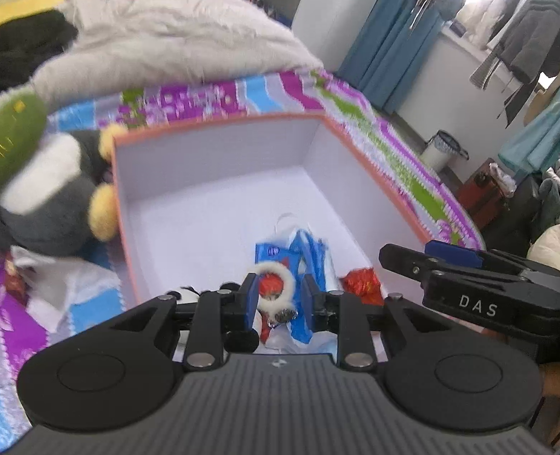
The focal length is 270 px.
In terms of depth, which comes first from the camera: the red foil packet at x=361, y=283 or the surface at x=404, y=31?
The red foil packet at x=361, y=283

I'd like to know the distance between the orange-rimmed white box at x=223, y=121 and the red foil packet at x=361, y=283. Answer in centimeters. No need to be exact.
Roughly 27 cm

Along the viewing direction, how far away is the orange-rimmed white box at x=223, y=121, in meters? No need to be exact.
Roughly 0.31 m

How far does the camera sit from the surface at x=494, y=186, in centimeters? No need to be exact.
Roughly 116 cm

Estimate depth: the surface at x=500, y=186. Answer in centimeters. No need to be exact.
Roughly 115 cm

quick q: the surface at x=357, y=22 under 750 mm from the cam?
No

